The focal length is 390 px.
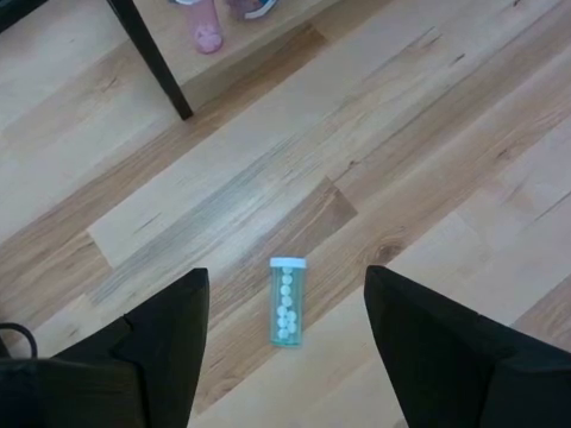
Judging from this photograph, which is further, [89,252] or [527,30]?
[527,30]

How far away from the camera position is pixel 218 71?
1.003 ft

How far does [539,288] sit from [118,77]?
15.41 inches

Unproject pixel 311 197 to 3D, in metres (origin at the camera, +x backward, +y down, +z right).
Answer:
(-0.318, -0.013, 0.020)

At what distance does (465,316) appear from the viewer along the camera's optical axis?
0.08m

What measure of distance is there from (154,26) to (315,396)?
314 millimetres

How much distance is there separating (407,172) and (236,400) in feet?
0.73

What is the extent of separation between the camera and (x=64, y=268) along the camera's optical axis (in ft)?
1.00

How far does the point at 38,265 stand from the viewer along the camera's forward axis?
305 millimetres

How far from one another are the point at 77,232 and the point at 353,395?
255 millimetres

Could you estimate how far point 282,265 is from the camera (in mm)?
281

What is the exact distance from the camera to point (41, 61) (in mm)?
351

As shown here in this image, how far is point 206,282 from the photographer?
9.6 cm

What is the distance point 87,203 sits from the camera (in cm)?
31.8

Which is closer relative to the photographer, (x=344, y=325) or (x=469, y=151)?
(x=344, y=325)

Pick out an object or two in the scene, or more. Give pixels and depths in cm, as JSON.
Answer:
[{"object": "teal bottle", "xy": [286, 302], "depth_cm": 28.4}]

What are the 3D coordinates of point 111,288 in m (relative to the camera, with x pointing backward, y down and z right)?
(-0.301, 0.061, -0.142)

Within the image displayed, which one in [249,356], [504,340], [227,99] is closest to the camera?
[504,340]
